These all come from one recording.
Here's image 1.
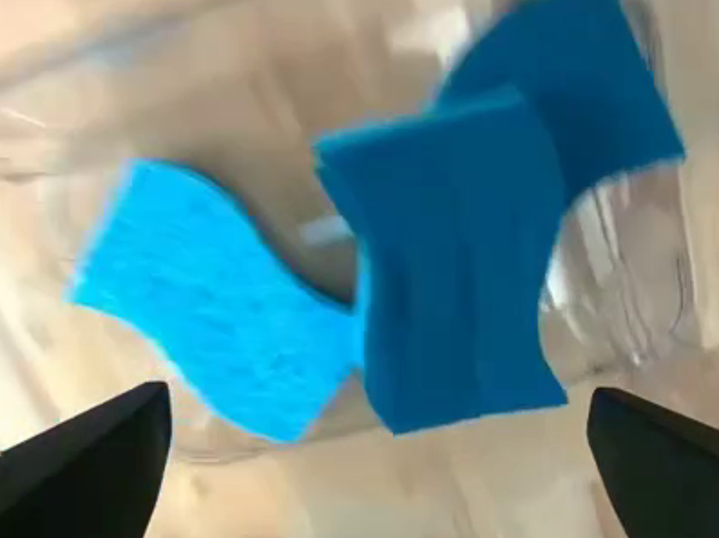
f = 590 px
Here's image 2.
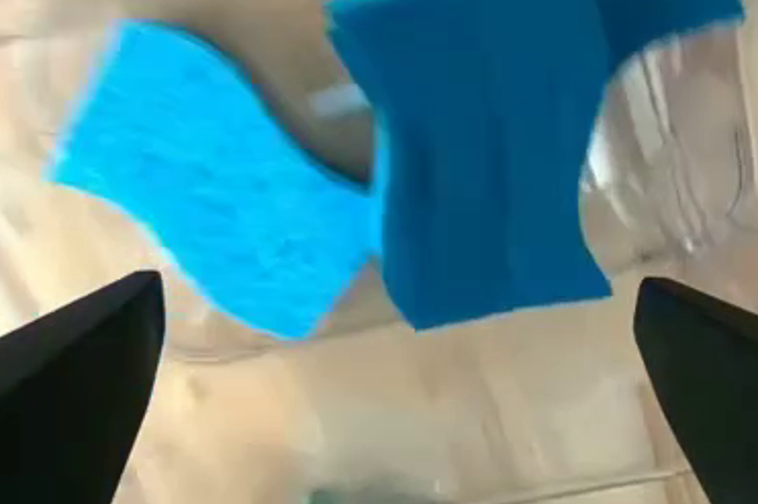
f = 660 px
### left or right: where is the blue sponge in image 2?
left

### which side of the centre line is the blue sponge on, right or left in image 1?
left

